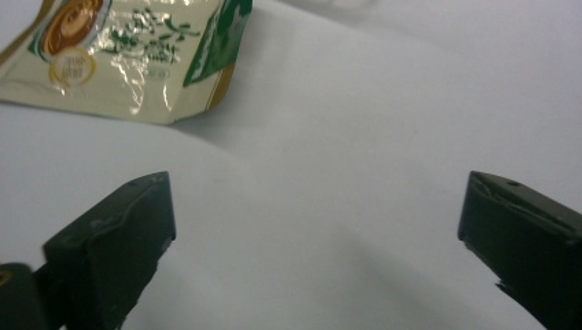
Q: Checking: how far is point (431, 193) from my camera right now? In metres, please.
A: 0.15
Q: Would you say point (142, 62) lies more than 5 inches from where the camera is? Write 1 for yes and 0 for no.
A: 1
